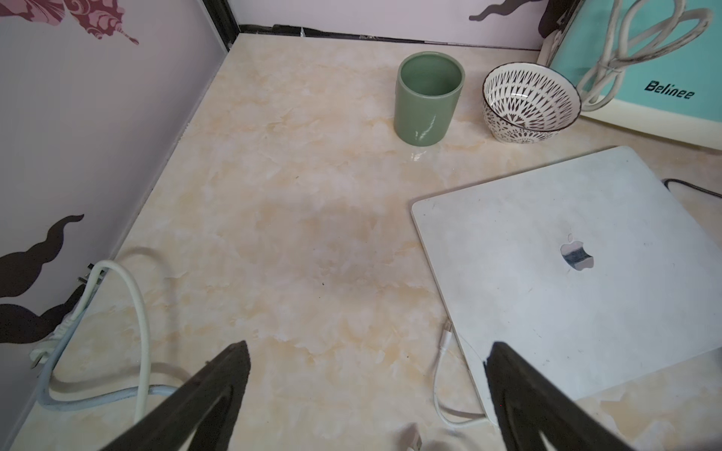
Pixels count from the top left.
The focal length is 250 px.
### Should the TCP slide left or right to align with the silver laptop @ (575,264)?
right

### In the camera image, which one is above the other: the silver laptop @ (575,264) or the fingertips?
the silver laptop @ (575,264)

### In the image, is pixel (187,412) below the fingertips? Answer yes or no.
yes

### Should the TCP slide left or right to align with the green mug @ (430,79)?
right

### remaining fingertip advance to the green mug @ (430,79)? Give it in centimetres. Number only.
31.7

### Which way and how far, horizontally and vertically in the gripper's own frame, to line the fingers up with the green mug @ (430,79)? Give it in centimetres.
9.0 right, 9.1 up

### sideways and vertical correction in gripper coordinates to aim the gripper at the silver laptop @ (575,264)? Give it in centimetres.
22.3 right, 7.2 down

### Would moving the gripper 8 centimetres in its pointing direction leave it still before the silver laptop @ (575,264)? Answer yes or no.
yes

